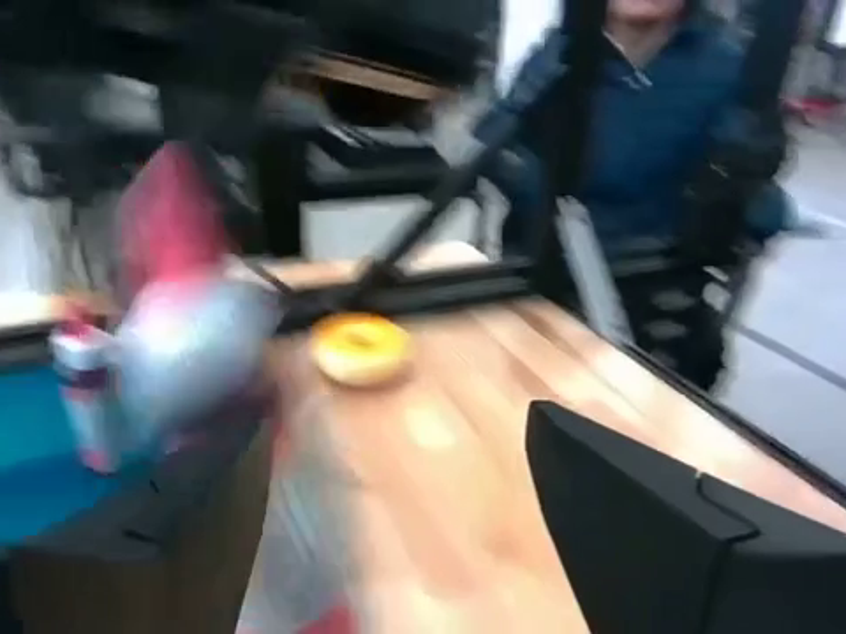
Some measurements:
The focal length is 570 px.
Tool tip moves 40 cm along its heading. Still short of the small bottle located at x=78, y=340 afterwards? Answer yes or no. Answer: no
Please report the left/right offset of the small bottle located at x=78, y=340 from the gripper. Answer: 17.8 cm to the left
